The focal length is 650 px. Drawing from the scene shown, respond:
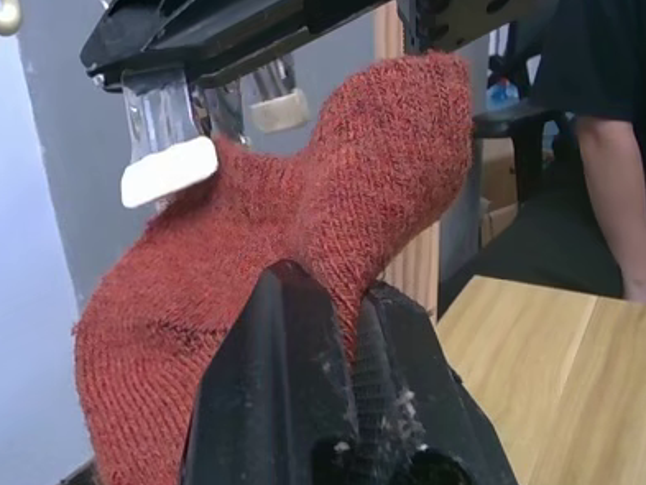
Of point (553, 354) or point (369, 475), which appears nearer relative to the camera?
point (369, 475)

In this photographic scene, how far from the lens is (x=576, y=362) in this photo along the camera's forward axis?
0.45m

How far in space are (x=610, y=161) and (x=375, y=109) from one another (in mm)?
911

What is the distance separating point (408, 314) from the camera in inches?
3.23

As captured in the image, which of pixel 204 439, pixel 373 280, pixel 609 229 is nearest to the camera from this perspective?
pixel 204 439

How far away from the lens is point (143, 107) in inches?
5.40

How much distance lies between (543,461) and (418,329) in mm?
334

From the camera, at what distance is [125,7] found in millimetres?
141

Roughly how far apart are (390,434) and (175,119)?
0.09 metres

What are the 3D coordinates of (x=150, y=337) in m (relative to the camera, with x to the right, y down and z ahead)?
(-0.030, 0.017, 0.111)

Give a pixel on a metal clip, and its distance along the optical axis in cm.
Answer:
(168, 166), 13.5 cm

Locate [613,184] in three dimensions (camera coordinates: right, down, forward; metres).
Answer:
(0.398, -0.079, 0.934)

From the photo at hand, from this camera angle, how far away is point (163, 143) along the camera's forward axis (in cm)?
13.6

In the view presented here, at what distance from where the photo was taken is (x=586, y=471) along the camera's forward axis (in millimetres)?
361

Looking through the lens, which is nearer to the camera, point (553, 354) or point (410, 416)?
point (410, 416)

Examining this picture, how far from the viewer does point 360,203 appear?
102 millimetres

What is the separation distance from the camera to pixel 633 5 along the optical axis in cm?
89.0

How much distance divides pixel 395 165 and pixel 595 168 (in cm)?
91.6
